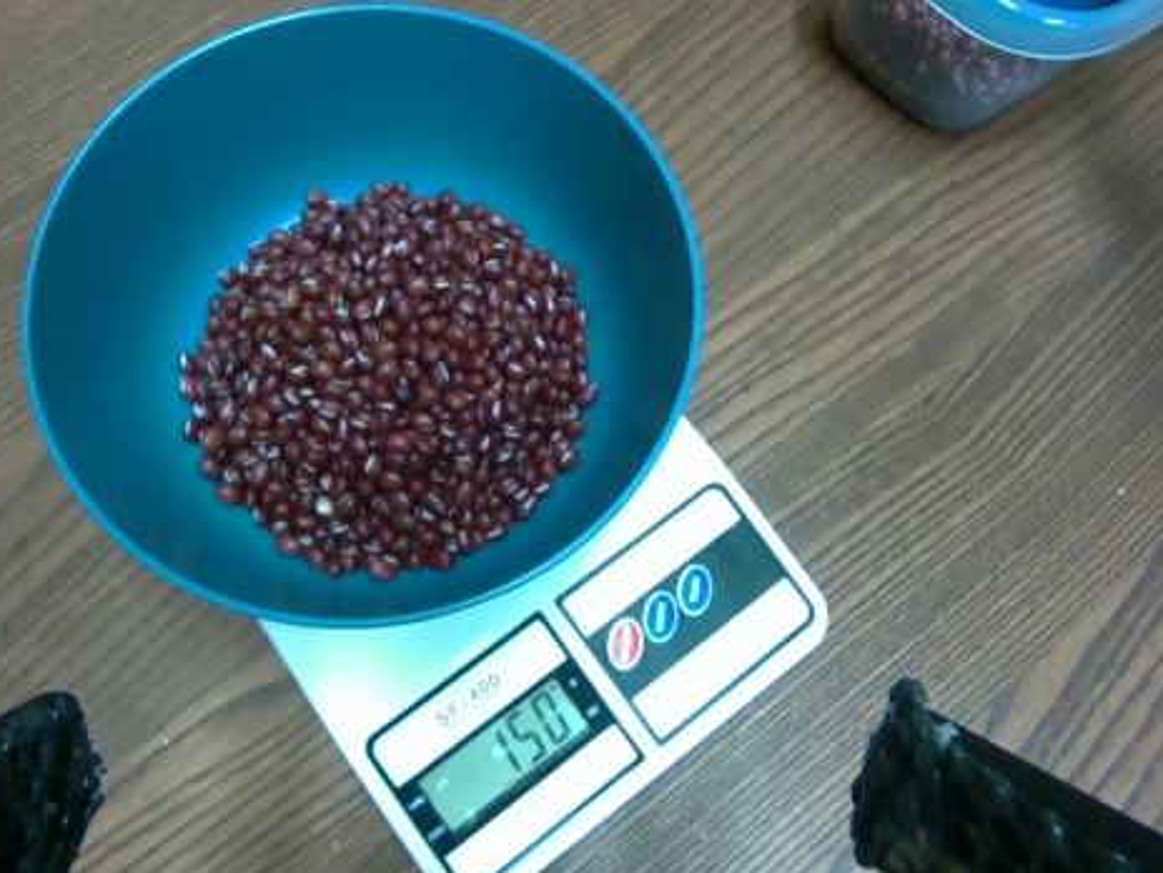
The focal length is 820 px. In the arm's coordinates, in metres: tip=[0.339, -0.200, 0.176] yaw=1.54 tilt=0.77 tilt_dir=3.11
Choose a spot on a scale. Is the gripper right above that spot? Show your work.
Scale: pixel (507, 711)
Going straight down, the gripper lands at: (484, 728)
Offset right in the picture ≈ 0.008 m
Offset up in the picture ≈ 0.005 m
Picture right, in the arm's axes = (cos(yaw), sin(yaw)) = (cos(1.54), sin(1.54)) = (0.031, 1.000)
Picture up, in the arm's axes = (-sin(yaw), cos(yaw)) = (-1.000, 0.031)
Move = offset right · picture right + offset up · picture up = 0.008 · (0.031, 1.000) + 0.005 · (-1.000, 0.031) = (-0.005, 0.008) m
Target = tip + move = (0.339, -0.200) + (-0.005, 0.008) = (0.334, -0.192) m
Distance to move = √((-0.005)² + 0.008²) = 0.009 m
Lined up (within 0.02 m)? 0.009 < 0.02, so yes
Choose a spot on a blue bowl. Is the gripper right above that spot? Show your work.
Blue bowl: pixel (342, 99)
Going straight down, the gripper lands at: (484, 728)
Offset right in the picture ≈ -0.046 m
Offset up in the picture ≈ 0.180 m
Picture right, in the arm's axes = (cos(yaw), sin(yaw)) = (cos(1.54), sin(1.54)) = (0.031, 1.000)
Picture up, in the arm's axes = (-sin(yaw), cos(yaw)) = (-1.000, 0.031)
Move = offset right · picture right + offset up · picture up = -0.046 · (0.031, 1.000) + 0.180 · (-1.000, 0.031) = (-0.181, -0.040) m
Target = tip + move = (0.339, -0.200) + (-0.181, -0.040) = (0.158, -0.240) m
Distance to move = √((-0.181)² + (-0.040)²) = 0.185 m
Lined up (within 0.02 m)? 0.185 ≥ 0.02, so no
